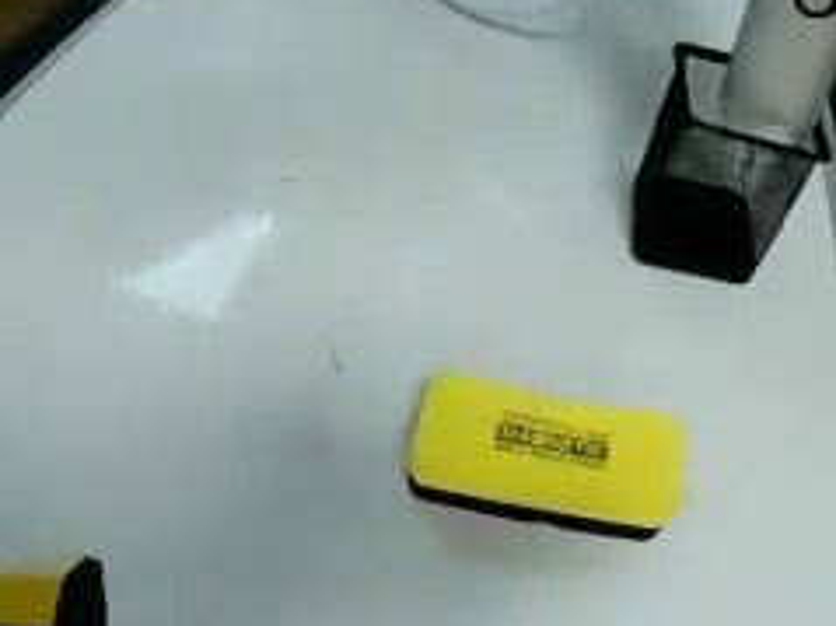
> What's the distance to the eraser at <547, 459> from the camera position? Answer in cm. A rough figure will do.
approximately 28 centimetres
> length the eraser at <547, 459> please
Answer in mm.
approximately 110 millimetres
